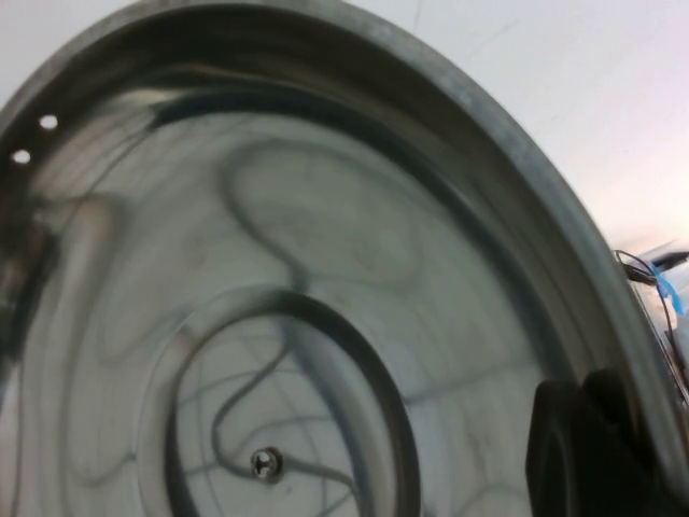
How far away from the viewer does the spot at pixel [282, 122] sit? 16.6 cm.
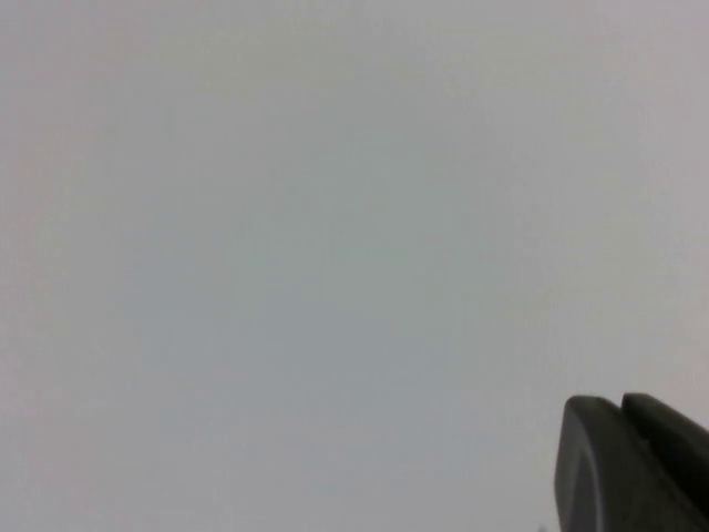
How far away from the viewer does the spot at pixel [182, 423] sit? 37.7 cm.
